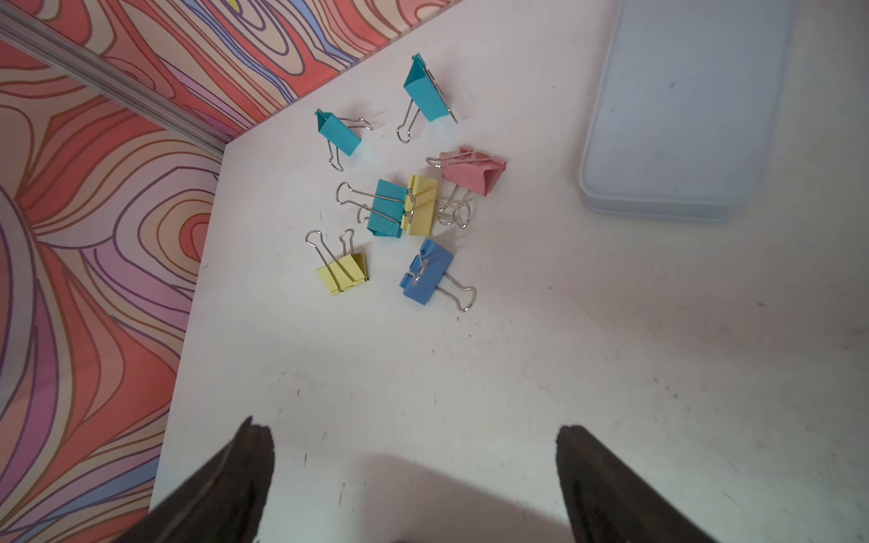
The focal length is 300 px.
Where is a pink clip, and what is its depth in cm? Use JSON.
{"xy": [472, 168], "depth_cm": 26.4}
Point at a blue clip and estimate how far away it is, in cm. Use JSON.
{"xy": [430, 264], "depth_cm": 27.2}
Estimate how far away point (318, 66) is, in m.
0.482
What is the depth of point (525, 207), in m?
0.255
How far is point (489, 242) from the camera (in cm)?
26.5
